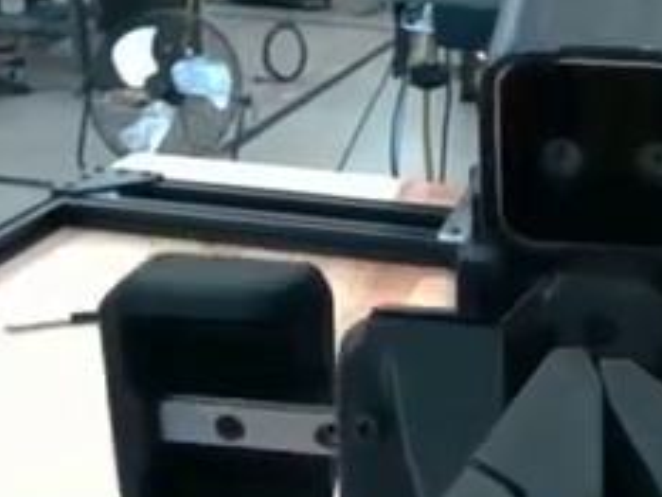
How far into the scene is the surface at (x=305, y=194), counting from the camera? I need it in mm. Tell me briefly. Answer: Approximately 735mm.
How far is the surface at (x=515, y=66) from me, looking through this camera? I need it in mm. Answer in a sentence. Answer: That's 163mm.
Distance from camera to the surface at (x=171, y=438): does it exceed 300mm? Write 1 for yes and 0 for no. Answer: 0
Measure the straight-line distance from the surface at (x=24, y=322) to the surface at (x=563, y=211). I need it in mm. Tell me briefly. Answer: Around 468mm, point to point.
